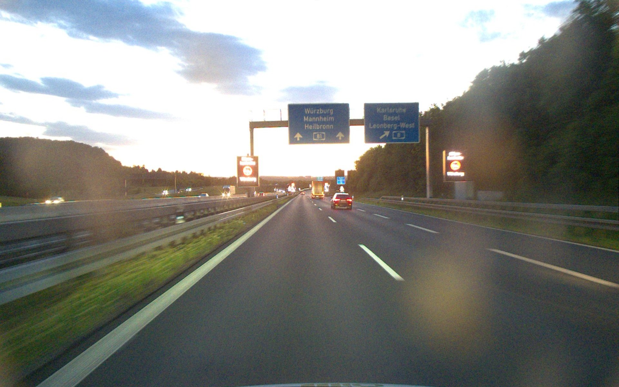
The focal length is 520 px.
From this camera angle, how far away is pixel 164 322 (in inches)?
240

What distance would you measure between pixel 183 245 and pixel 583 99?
1045 inches

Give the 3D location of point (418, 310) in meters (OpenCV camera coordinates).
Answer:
(1.37, 1.51, 6.85)

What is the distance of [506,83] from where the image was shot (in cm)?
4254

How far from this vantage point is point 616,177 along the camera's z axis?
81.8ft

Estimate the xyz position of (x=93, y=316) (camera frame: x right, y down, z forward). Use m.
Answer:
(-2.67, 1.45, 6.29)

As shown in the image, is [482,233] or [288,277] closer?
[288,277]

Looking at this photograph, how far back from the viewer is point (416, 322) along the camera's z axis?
20.6 ft

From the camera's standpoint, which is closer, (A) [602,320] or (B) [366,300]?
(A) [602,320]

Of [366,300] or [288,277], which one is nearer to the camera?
[366,300]

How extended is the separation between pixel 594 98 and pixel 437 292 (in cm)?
2466

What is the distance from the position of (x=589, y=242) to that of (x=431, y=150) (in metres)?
30.6

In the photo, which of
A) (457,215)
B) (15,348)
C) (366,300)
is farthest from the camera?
(457,215)

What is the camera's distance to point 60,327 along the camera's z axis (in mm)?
5755

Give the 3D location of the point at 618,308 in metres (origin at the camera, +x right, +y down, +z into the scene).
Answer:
(4.20, 1.56, 7.20)

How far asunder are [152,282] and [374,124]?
128 feet

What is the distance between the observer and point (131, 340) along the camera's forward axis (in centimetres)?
534

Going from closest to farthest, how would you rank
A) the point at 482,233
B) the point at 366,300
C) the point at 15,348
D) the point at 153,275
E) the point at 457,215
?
the point at 15,348 → the point at 366,300 → the point at 153,275 → the point at 482,233 → the point at 457,215

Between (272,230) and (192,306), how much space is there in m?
14.0

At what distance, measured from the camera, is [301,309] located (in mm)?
6918

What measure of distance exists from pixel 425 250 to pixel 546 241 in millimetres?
5814

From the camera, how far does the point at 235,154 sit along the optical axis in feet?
140

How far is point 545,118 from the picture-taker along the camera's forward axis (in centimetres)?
3884
